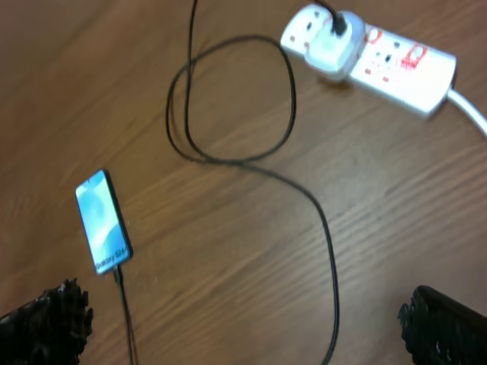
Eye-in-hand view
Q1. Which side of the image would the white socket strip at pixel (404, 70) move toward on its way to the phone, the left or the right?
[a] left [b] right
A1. [a] left

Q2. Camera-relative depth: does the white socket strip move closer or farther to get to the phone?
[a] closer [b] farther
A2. [b] farther

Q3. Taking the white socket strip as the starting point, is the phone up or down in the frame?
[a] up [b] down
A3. [b] down

